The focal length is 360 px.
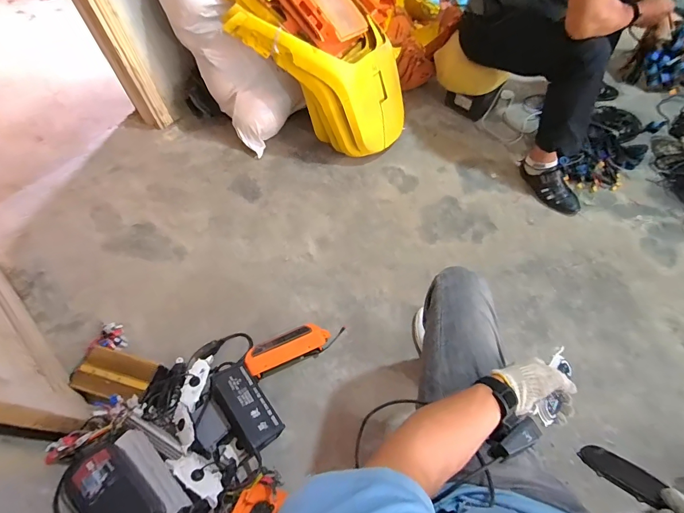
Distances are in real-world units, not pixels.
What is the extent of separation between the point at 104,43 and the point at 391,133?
109.5cm

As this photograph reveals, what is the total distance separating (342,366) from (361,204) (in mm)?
600

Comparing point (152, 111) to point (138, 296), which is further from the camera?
point (152, 111)

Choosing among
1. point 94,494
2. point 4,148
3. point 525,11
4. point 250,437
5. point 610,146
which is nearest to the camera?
point 94,494

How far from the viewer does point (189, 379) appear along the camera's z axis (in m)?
0.997

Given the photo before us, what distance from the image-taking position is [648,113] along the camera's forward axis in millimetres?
1566

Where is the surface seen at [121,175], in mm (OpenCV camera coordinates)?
(-863, -318, 1419)

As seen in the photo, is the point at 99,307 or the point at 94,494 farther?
the point at 99,307

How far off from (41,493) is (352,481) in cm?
76.2

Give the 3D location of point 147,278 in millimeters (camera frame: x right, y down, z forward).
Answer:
(-636, 72, 1182)

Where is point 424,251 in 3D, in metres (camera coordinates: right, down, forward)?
(0.284, -0.019, 1.249)

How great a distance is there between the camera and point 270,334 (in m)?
1.077

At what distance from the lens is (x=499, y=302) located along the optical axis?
113.9 cm

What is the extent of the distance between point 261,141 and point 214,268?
23.04 inches

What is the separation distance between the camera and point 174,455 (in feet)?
2.814

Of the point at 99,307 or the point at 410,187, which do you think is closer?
the point at 99,307

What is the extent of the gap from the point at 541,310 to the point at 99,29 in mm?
1717

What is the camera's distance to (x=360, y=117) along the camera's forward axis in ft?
4.322

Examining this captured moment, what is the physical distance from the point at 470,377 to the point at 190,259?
3.250 ft

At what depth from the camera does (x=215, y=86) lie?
1.408 metres

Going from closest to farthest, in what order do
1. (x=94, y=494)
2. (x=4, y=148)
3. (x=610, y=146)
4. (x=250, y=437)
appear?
(x=94, y=494), (x=250, y=437), (x=610, y=146), (x=4, y=148)

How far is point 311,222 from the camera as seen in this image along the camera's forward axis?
1.299 m

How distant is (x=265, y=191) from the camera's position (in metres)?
1.387
